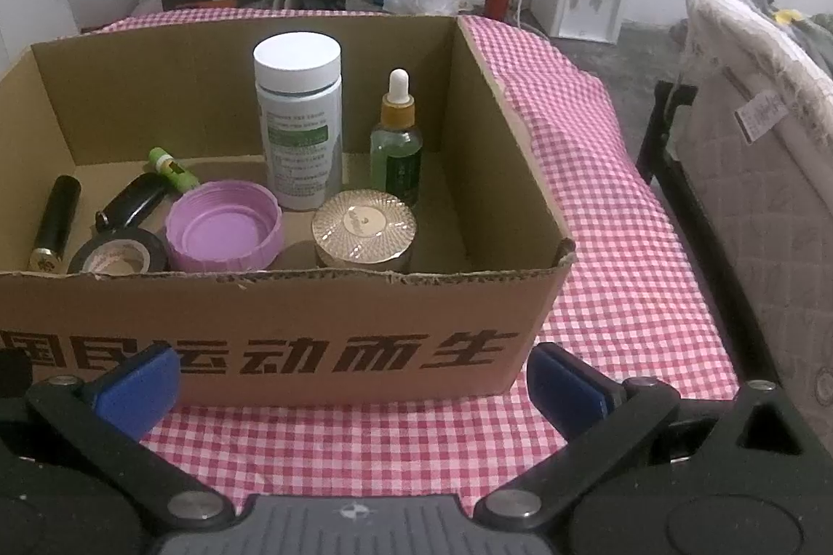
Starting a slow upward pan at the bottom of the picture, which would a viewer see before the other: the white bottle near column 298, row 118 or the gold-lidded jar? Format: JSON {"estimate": "the gold-lidded jar"}
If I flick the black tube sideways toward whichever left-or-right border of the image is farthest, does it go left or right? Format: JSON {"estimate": "right"}
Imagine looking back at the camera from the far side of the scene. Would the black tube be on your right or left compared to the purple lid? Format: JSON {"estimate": "right"}
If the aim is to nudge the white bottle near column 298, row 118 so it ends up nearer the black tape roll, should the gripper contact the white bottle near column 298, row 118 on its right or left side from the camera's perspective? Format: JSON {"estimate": "right"}
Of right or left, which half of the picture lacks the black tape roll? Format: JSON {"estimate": "right"}
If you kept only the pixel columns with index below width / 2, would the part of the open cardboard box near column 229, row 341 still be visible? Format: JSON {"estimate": "yes"}
